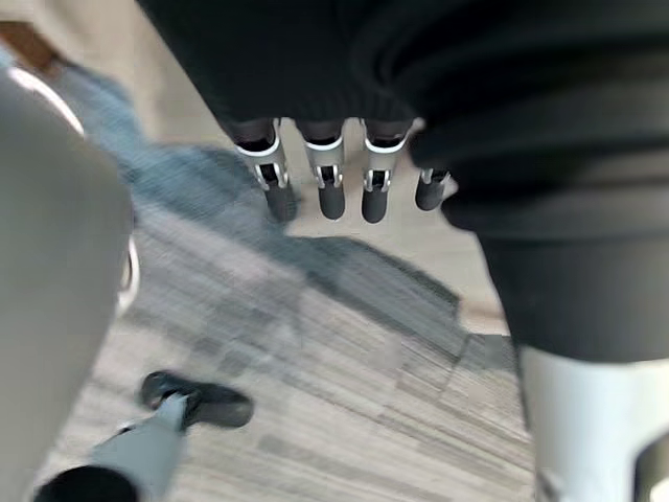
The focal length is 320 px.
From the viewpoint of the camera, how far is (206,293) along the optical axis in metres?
0.56

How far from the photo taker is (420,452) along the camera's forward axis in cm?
73.7

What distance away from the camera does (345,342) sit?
65.1 cm

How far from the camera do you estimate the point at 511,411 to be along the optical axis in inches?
32.80

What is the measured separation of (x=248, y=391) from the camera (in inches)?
23.39

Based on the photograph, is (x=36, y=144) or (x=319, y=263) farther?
(x=319, y=263)

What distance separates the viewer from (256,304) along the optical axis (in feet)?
1.92

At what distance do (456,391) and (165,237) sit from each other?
2.327ft

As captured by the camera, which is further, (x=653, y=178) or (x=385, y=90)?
(x=385, y=90)

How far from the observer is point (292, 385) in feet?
2.04

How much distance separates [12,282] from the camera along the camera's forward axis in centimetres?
10.4

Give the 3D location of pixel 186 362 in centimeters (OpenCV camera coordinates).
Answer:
(-27.5, 17.8, 55.7)

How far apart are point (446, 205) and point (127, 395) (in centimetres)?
64.7

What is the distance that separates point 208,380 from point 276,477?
24.5 cm

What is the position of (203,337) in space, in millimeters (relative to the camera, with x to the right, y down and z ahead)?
(-248, 136, 561)

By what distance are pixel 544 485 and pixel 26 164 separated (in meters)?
0.18

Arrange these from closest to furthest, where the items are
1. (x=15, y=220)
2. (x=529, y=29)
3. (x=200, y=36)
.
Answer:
(x=529, y=29) < (x=200, y=36) < (x=15, y=220)

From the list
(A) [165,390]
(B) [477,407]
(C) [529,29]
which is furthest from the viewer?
(B) [477,407]

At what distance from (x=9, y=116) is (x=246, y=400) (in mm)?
578

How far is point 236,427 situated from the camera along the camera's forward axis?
23.31 inches

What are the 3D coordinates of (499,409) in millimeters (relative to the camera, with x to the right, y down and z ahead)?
(401, 383, 817)

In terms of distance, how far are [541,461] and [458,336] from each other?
28.91 inches

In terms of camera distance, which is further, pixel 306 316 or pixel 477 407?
pixel 477 407
